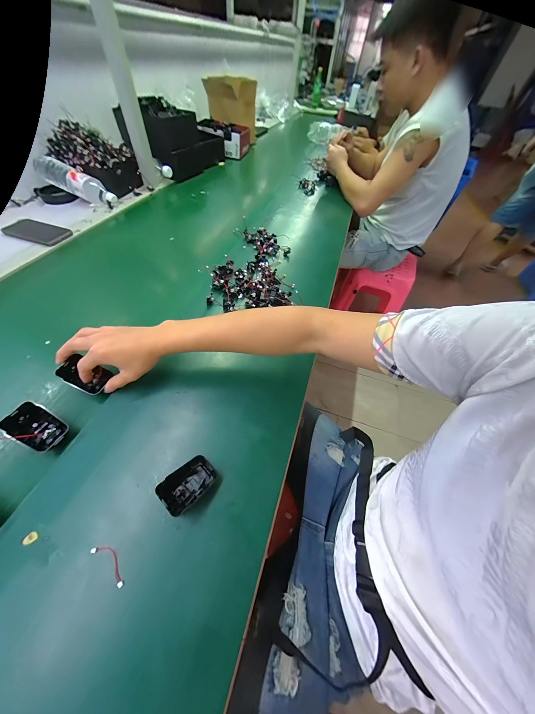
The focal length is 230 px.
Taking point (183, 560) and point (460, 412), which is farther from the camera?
point (183, 560)

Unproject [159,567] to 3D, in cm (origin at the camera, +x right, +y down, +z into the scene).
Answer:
(-12.2, 23.9, 25.6)

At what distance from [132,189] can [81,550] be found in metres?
0.95

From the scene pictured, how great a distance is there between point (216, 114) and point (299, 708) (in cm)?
200.0

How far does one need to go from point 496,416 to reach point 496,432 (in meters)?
0.01

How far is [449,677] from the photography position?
21.9cm

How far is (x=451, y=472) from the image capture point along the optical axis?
22.2 centimetres

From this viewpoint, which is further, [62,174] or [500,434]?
[62,174]

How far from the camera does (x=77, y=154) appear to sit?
683 mm

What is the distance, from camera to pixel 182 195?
0.93 m

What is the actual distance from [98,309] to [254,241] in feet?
2.37

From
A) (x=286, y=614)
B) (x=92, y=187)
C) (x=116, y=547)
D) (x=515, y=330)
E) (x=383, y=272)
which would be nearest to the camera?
(x=515, y=330)

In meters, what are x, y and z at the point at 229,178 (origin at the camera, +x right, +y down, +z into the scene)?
(-0.192, -0.893, 1.128)

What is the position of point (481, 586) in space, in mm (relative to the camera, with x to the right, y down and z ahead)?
(196, 210, 206)

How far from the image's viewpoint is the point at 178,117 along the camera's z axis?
0.77 m

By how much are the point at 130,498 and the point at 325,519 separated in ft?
0.99

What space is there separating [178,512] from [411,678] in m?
0.36

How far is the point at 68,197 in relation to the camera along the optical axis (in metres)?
0.71

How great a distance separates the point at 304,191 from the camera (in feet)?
2.99

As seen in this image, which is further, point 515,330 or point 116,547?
point 116,547

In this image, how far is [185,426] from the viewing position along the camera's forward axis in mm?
346

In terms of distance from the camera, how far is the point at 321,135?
1.37 m

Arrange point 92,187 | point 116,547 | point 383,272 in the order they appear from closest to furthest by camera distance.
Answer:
point 116,547
point 92,187
point 383,272
